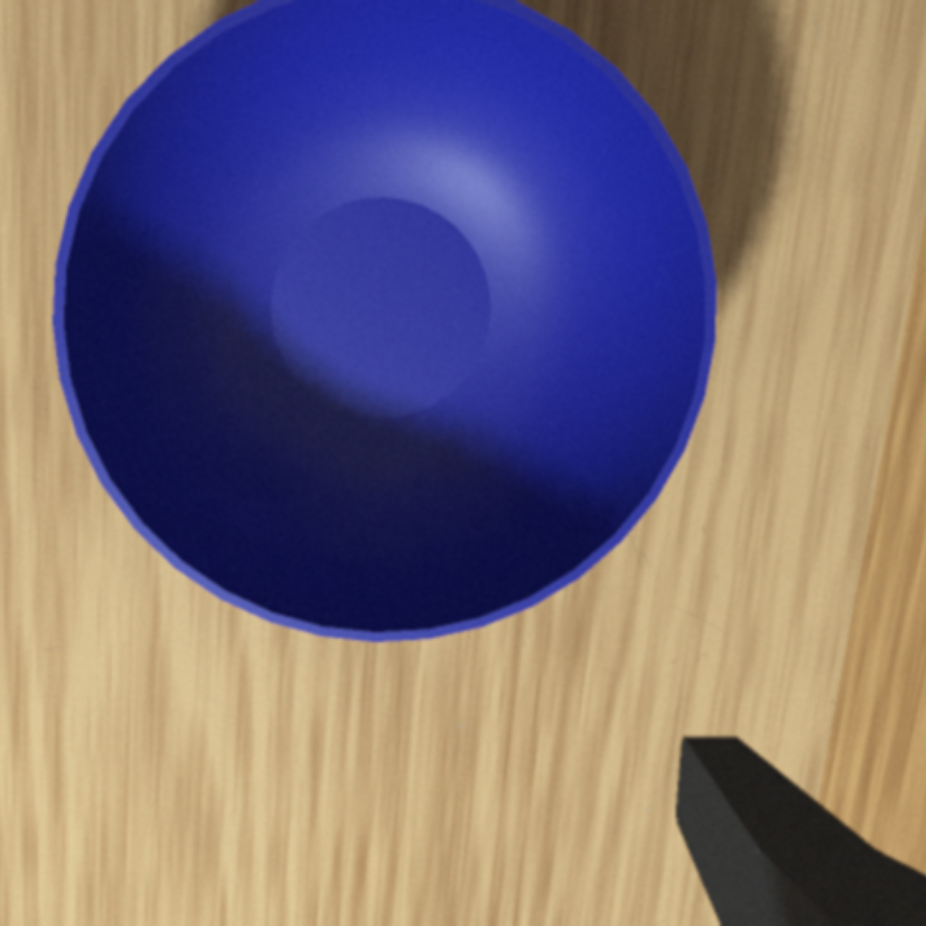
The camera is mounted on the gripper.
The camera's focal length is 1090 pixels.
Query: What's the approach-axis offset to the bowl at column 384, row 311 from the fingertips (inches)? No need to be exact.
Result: 10 inches or so.
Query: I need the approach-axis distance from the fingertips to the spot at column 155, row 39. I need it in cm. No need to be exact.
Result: Approx. 25 centimeters.
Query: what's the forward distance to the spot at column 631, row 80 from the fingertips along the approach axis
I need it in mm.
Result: Still 254 millimeters.
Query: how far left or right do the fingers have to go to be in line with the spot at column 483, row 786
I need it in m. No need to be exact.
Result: 0.05 meters right.
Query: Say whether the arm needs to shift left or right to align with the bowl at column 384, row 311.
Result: The bowl at column 384, row 311? right.
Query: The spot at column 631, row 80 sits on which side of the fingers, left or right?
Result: Easy: right.
